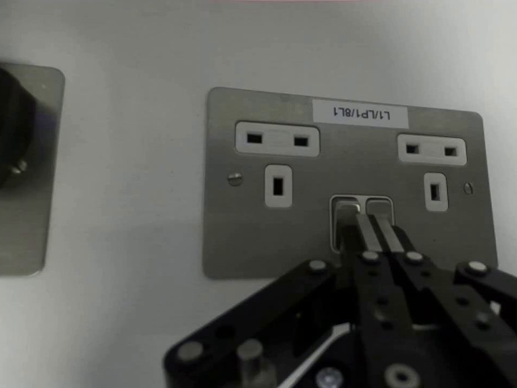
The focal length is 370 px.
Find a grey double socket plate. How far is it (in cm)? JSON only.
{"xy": [260, 237], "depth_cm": 16.2}
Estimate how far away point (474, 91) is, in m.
0.204
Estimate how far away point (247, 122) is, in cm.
17.0
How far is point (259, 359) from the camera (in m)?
0.084
